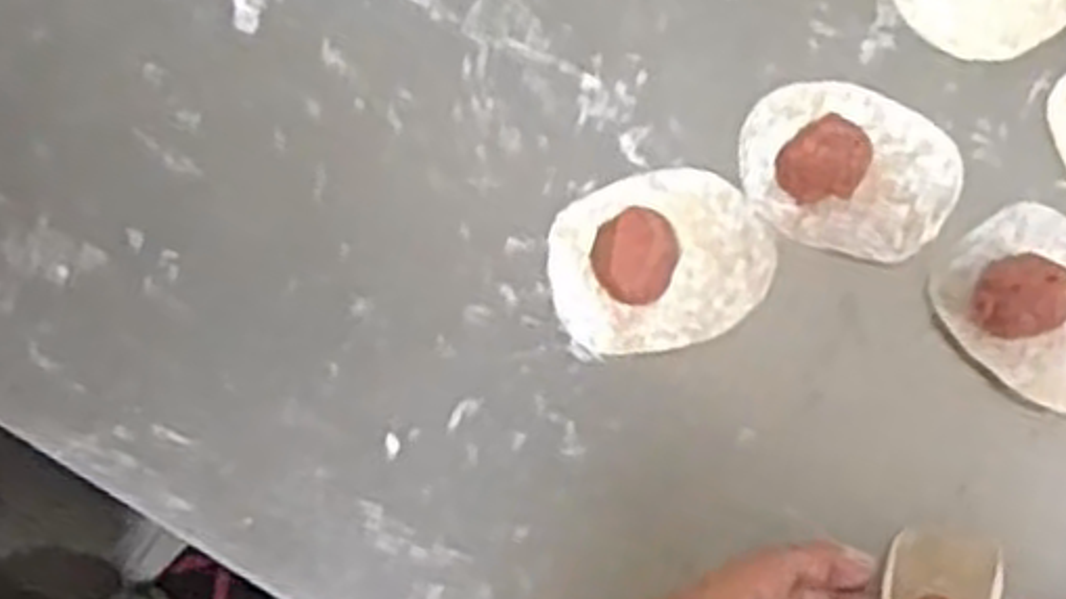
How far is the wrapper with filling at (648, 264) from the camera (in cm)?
54.8
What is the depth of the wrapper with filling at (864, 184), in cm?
56.1
